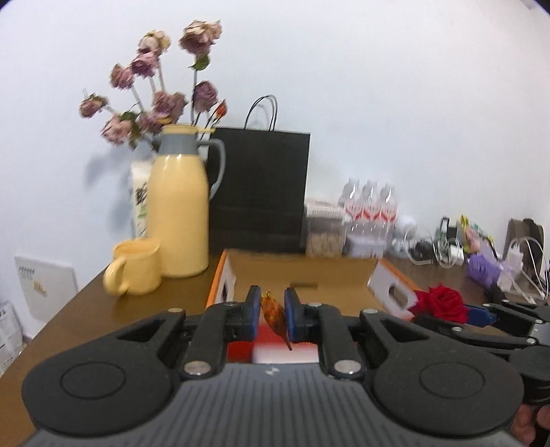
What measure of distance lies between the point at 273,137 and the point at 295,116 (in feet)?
0.481

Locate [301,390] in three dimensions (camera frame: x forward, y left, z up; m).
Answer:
(0.051, -0.007, -0.037)

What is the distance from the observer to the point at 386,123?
701 millimetres

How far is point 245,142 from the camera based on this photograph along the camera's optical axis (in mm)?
606

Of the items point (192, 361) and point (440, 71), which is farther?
point (440, 71)

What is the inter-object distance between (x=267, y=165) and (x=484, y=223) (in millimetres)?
940

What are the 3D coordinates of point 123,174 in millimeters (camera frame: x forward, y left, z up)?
(699, 476, 174)

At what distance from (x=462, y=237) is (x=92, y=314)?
3.651 feet

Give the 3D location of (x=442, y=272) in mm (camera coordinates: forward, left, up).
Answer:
(644, -510, -128)

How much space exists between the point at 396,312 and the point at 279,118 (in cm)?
58.1

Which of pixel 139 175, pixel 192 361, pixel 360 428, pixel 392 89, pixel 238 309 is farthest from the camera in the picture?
pixel 392 89

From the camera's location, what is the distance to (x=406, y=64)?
0.642m

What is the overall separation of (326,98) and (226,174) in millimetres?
372

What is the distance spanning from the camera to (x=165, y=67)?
0.616 meters

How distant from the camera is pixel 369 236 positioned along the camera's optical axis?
0.722 meters

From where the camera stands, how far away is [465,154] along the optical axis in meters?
0.734

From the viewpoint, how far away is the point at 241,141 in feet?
1.988

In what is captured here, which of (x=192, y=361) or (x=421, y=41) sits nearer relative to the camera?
(x=192, y=361)

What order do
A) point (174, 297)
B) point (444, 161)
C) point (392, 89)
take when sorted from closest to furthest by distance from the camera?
1. point (174, 297)
2. point (392, 89)
3. point (444, 161)

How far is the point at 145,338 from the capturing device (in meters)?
0.076

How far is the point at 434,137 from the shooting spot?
2.349ft

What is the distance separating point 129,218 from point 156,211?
34.8 centimetres

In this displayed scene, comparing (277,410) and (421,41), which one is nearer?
(277,410)
